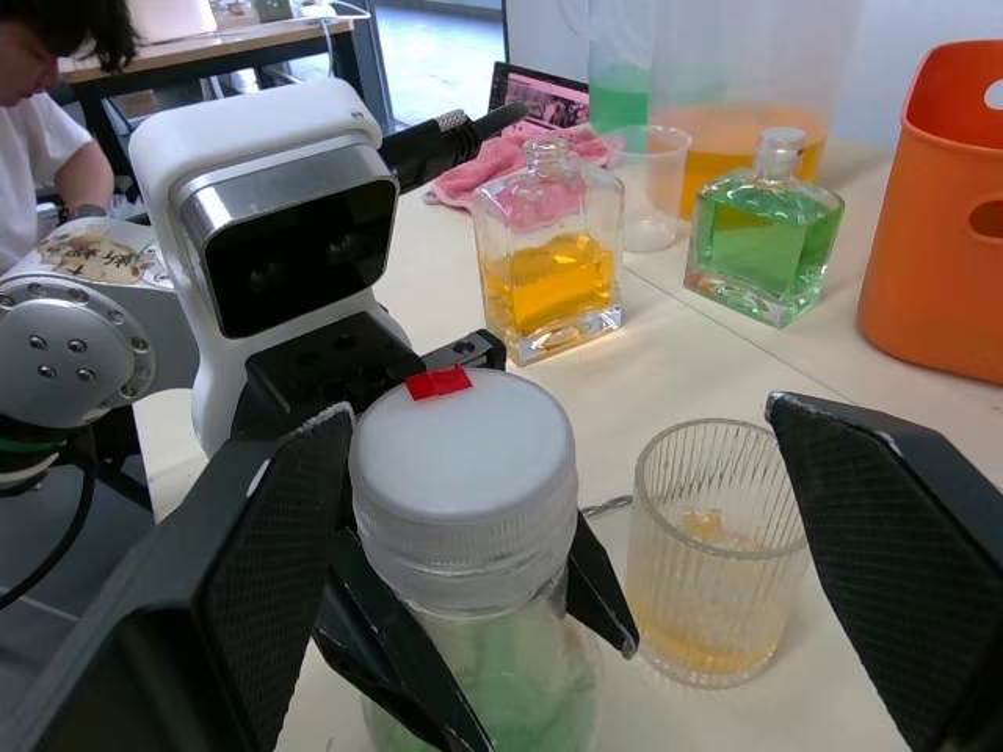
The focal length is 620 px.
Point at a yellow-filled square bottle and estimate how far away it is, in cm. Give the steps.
Pixel: (549, 220)
Opposite edges: (548, 138), (548, 354)
Apparent size = 354 - 138 = 216 px
True size ≈ 14.8 cm
Distance from the camera = focal length · true size / apparent size = 620 · 14.8 / 216 = 42.5 cm
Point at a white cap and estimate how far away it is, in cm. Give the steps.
Pixel: (464, 477)
Opposite edges: (354, 502), (577, 479)
Apparent size = √((577 - 354)² + (502 - 479)²) = 224 px
True size ≈ 3.9 cm
Distance from the camera = focal length · true size / apparent size = 620 · 3.9 / 224 = 10.8 cm
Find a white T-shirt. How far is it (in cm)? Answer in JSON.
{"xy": [39, 137], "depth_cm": 92.4}
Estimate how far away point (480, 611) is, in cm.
10.9
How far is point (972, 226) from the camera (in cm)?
34.7
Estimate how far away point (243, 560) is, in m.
0.063
